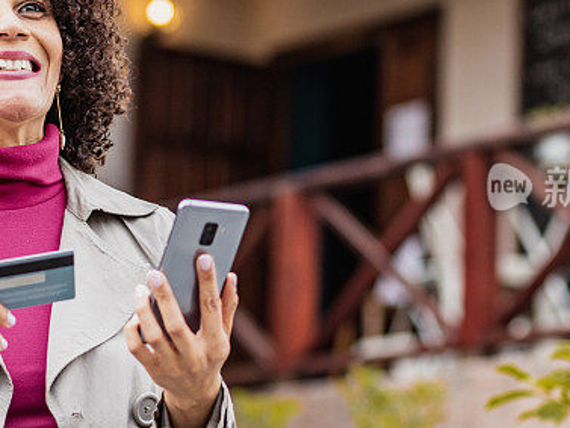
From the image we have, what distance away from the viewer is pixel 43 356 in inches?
84.0

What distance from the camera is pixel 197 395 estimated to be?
208 centimetres

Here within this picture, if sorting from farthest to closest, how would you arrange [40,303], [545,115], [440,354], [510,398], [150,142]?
1. [150,142]
2. [545,115]
3. [440,354]
4. [510,398]
5. [40,303]

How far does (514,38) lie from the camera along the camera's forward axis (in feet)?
33.2

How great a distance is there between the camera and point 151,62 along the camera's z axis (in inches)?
455

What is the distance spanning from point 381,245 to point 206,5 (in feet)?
12.6

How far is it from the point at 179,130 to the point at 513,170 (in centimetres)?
440

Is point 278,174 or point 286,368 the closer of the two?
point 286,368

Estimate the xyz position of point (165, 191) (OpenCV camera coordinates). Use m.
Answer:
(-0.75, -0.14, 11.51)

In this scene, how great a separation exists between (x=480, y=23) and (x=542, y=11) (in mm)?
540

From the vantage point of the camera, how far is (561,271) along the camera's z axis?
7.87 meters

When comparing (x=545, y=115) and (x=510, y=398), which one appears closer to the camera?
(x=510, y=398)

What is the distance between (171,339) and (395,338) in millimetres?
7377

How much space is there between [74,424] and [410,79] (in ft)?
29.0

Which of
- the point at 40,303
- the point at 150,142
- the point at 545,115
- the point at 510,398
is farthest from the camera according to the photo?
the point at 150,142

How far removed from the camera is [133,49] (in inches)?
457

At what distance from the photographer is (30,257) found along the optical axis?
1896 millimetres

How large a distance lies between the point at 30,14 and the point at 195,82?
9.45 meters

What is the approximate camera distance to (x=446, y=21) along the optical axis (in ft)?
34.7

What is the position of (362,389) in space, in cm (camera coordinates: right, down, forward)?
(28, 63, 655)

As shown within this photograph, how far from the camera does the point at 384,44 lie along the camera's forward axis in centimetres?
1102

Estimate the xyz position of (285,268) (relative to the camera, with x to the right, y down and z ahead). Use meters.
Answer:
(0.00, 0.26, 8.73)
